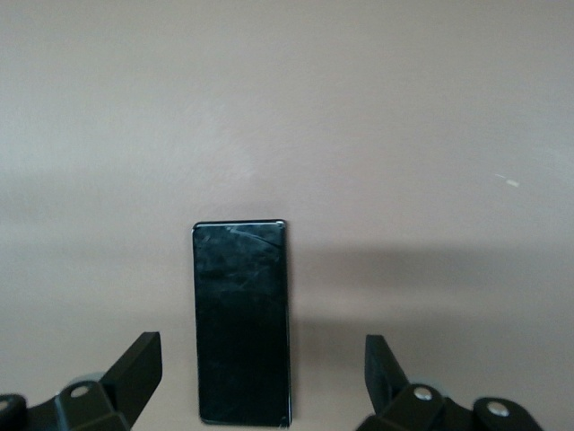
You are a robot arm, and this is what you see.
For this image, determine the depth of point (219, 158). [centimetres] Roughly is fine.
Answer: 27
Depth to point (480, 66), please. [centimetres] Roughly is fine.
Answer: 25
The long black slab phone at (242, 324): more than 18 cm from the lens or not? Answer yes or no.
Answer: Yes
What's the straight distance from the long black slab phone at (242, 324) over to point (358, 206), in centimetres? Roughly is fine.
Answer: 12
